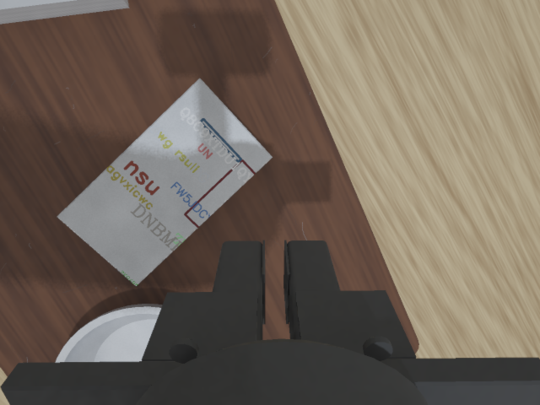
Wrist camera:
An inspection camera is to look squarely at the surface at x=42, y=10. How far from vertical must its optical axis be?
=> approx. 90 degrees
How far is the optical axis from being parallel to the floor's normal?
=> approx. 11 degrees
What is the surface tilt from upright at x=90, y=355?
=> approx. 57 degrees
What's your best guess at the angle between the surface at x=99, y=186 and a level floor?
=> approx. 0 degrees
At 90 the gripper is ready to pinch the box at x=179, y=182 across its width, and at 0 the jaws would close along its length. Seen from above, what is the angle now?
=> approx. 42 degrees
